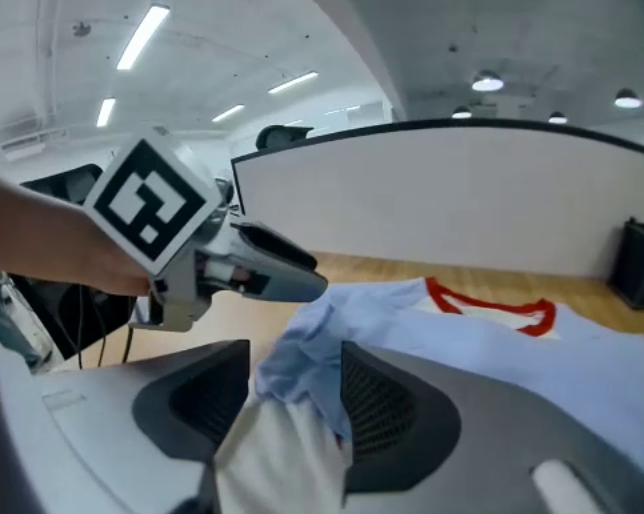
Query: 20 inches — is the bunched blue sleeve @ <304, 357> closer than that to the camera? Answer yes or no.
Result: yes
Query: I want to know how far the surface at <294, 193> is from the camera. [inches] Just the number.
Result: 16.7
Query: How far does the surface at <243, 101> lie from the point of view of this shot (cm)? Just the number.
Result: 434.4
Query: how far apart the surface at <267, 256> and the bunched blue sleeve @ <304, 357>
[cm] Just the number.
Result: 10.9
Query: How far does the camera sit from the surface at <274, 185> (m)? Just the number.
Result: 0.437
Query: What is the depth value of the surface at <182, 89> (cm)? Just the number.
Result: 309.9
